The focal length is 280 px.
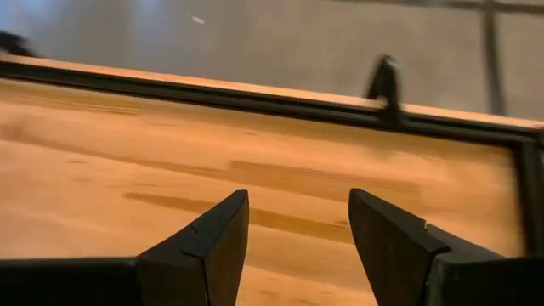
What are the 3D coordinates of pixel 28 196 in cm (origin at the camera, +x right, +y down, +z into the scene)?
(-31.5, 5.6, 34.5)

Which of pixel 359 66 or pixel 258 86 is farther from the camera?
pixel 359 66

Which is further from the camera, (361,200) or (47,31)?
(47,31)

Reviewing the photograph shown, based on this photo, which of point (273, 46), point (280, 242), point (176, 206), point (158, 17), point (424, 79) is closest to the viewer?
point (280, 242)

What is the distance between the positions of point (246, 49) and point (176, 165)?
4.362 ft

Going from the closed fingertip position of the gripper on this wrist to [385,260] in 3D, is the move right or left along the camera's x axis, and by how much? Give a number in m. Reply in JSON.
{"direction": "right", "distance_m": 0.020}

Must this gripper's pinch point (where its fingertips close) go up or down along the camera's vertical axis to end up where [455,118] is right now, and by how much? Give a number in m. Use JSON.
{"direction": "up", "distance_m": 0.059}

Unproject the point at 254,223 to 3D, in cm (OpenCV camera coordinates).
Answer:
(-2.6, 8.0, 31.2)

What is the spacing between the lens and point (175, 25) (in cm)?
165.5

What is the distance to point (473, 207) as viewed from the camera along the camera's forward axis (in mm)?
299

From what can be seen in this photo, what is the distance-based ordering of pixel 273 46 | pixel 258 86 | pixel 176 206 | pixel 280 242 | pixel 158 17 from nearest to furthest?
1. pixel 280 242
2. pixel 176 206
3. pixel 258 86
4. pixel 273 46
5. pixel 158 17

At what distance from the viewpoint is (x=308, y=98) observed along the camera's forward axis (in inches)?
13.93

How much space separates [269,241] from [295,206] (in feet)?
0.161

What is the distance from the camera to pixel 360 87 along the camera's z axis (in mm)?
1385

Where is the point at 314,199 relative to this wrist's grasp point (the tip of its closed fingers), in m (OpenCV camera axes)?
(0.031, 0.035, 0.207)

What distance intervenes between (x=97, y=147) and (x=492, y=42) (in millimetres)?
1842

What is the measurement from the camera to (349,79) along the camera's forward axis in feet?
4.611

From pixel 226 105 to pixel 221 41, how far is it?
1.360 m

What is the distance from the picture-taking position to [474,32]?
147.2cm

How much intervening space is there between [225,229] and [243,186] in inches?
10.16

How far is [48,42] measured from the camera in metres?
1.686

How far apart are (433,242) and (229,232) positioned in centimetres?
5.1

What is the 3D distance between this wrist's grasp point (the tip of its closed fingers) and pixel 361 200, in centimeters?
2.4

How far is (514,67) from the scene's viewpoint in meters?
1.370

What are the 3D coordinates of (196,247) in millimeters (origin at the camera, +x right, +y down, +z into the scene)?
(-18, 21, 62)

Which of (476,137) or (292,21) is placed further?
(292,21)

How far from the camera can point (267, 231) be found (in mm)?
307
